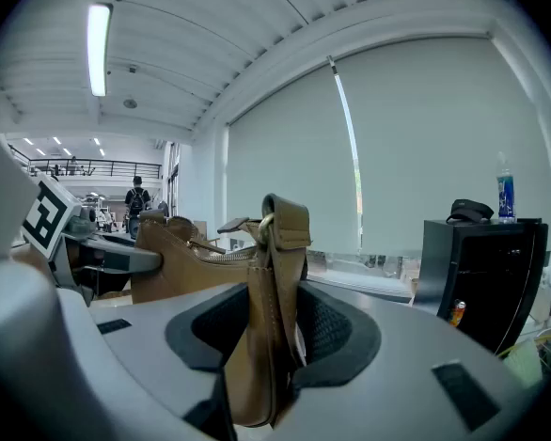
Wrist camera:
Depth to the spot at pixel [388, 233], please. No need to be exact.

Around 810 mm

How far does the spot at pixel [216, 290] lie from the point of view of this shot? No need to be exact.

Around 85 mm

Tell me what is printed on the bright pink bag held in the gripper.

The bag in the gripper is brown, not bright pink, and no print can be made out on it.

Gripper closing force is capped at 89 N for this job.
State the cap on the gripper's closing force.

89 N

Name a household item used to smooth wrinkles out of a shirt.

A clothes iron

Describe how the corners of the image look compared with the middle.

The corners are dark, almost black, while the middle is much brighter.

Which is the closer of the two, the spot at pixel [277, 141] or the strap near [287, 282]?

The strap near [287, 282]

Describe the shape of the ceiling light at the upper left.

It is a long, narrow strip with straight sides.

